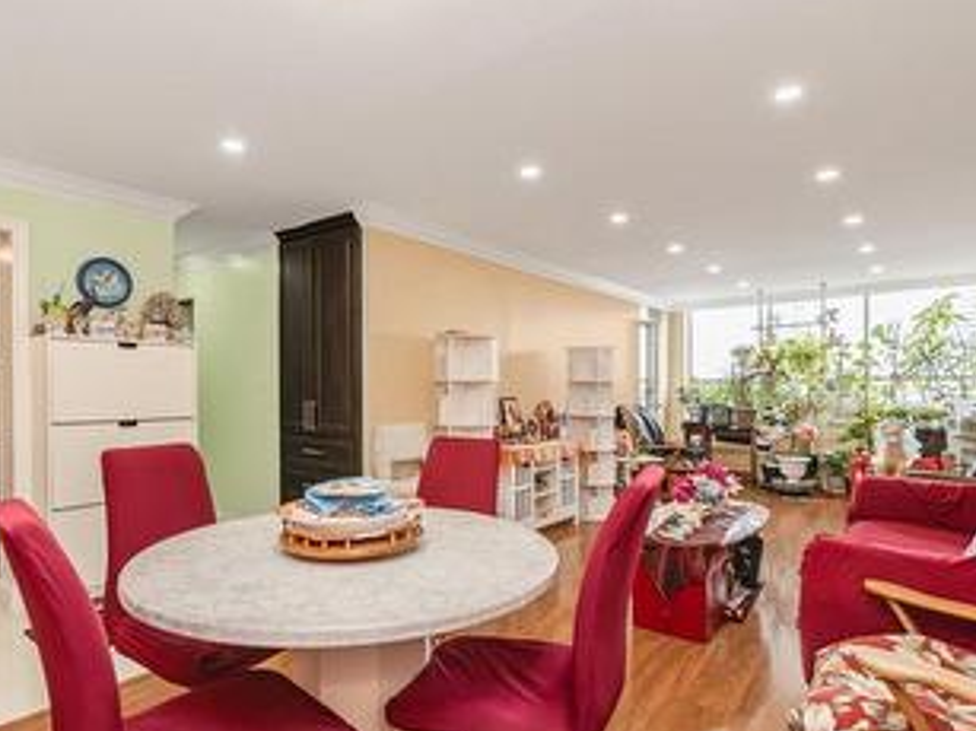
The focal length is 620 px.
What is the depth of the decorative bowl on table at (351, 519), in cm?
169.8
